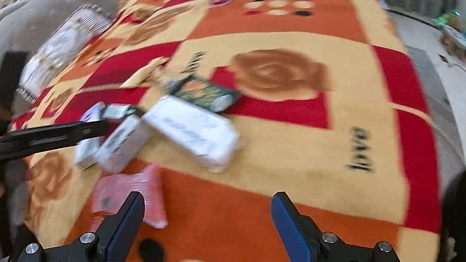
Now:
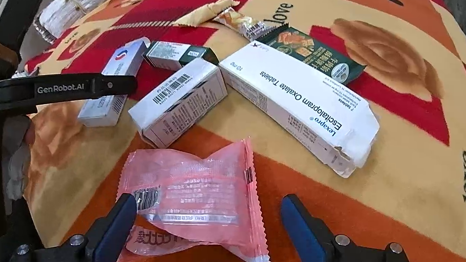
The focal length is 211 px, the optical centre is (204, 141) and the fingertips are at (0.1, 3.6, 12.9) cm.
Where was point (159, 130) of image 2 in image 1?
[112, 164]
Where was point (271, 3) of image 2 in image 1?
[188, 54]
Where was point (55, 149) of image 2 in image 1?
[52, 188]
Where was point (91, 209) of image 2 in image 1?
[79, 221]
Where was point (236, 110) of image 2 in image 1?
[157, 144]
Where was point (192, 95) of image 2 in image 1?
[128, 140]
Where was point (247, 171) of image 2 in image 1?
[157, 179]
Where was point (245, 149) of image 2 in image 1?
[156, 166]
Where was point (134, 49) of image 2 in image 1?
[95, 112]
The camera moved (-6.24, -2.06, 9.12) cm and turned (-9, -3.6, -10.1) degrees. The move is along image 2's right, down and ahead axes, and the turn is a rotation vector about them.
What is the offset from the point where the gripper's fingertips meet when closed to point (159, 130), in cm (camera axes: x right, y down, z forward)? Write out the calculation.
Match in image 1: (112, 164)
Lens distortion: too large to triangulate
Depth by eye: about 14.4 cm
Right of the camera = (x - centre x) * depth / focal length = (159 - 204) * 14.4 / 211 = -3.1 cm
Down from the camera = (y - centre y) * depth / focal length = (130 - 141) * 14.4 / 211 = -0.8 cm
Offset = (right, down, depth) - fingertips = (-3.1, -0.8, 14.4) - (0.1, 3.6, 12.9) = (-3.2, -4.4, 1.5) cm
Would the fingertips close on that exact spot? no
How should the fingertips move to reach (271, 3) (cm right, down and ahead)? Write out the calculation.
Match in image 1: (188, 54)
Lens distortion: too large to triangulate
Depth by eye: about 22.1 cm
Right of the camera: about 8.7 cm
Down from the camera: about -18.0 cm
Offset = (right, down, depth) - fingertips = (8.7, -18.0, 22.1) - (0.1, 3.6, 12.9) = (8.6, -21.6, 9.2) cm
Would the fingertips close on that exact spot? no
